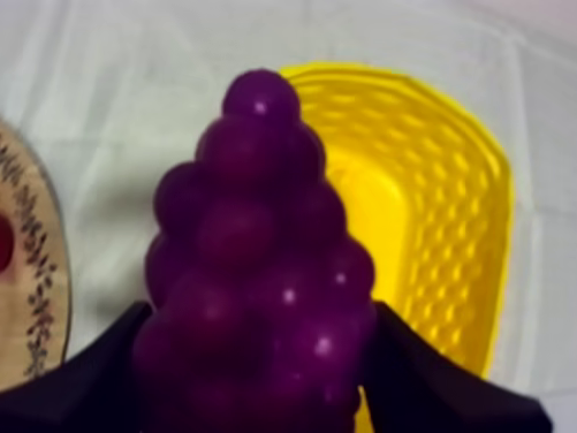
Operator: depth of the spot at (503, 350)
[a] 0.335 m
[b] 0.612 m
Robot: [a] 0.335 m
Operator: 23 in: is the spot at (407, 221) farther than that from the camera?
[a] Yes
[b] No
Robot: [b] No
